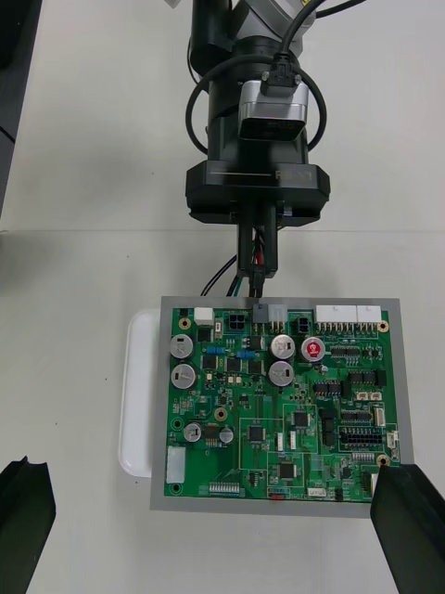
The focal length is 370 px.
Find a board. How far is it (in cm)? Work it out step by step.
Location: (227, 418)
Opposite edges: (169, 399), (395, 407)
Size in the image = √((395 - 169)² + (407 - 399)²) = 226 px
Real size ≈ 16.8 cm
Distance = focal length × real size / size in the image = 370 × 16.8 / 226 = 27.5 cm
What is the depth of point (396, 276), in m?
0.45
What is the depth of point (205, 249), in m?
0.47
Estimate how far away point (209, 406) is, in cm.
27.5
